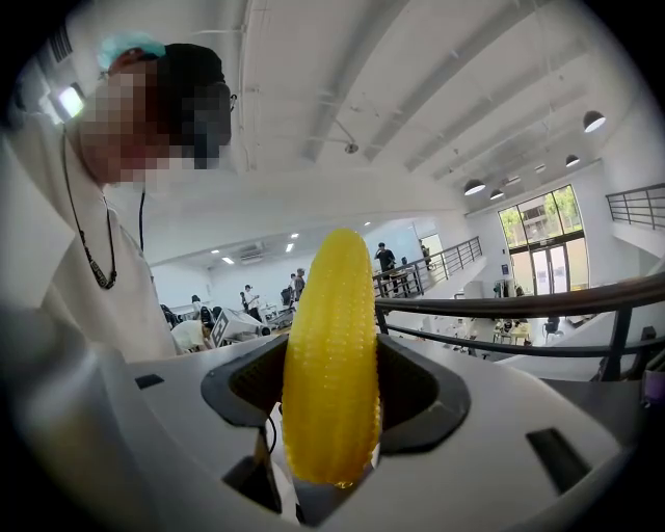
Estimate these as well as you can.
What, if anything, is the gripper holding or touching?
The gripper is holding a yellow corn cob between its dark jaws.

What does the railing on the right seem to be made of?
Dark painted metal

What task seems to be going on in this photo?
Someone seems to be using a gripper to pick up or hold an item of food.

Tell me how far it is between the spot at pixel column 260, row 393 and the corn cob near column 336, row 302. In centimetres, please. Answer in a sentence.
From the spot at pixel column 260, row 393 to the corn cob near column 336, row 302 it is 6.3 cm.

